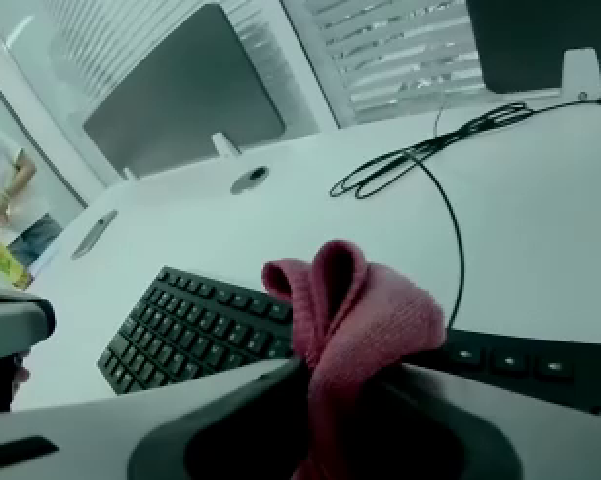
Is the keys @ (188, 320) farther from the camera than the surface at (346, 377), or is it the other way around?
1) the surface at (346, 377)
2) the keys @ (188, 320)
2) the keys @ (188, 320)
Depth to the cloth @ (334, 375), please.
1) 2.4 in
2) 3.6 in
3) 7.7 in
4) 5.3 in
2) 3.6 in
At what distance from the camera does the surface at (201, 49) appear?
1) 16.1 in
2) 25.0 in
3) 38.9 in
1) 16.1 in
